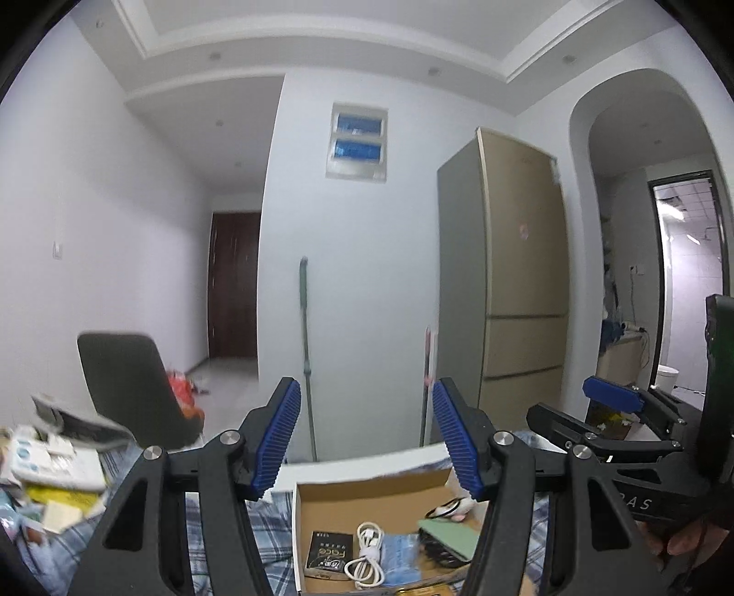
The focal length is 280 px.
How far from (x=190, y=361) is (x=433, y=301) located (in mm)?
3048

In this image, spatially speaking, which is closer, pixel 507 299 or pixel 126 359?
pixel 126 359

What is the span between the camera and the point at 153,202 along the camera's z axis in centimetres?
192.3

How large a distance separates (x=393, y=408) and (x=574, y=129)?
2.08 metres

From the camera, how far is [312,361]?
1381 mm

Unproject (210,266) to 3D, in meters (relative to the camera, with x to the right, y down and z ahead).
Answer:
(-2.254, -0.620, 3.598)

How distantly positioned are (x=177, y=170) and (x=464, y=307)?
3071 mm

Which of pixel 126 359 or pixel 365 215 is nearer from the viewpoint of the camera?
pixel 126 359

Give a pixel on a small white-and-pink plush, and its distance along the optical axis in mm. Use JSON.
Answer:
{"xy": [452, 506], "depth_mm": 300}

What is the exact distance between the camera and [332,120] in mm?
1329

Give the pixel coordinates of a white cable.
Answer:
(367,557)

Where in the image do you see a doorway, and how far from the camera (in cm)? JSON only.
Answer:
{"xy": [234, 284], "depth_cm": 367.4}

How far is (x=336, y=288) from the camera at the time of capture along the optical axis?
54.90 inches

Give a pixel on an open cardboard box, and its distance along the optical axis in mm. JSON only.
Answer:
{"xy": [321, 497], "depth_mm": 330}

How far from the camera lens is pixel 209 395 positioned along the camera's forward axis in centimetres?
239.9

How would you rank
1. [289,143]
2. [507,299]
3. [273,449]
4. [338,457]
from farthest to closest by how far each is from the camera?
[338,457]
[289,143]
[507,299]
[273,449]

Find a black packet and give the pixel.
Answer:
(326, 555)

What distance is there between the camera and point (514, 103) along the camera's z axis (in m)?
1.45

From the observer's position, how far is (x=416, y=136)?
143.4 cm

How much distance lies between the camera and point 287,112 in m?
1.27

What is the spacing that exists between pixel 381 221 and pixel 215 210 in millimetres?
3296

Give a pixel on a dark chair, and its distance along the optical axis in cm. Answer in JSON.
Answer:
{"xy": [133, 389], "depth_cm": 62.7}

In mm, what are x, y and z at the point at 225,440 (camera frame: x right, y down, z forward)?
(-45, 42, 76)
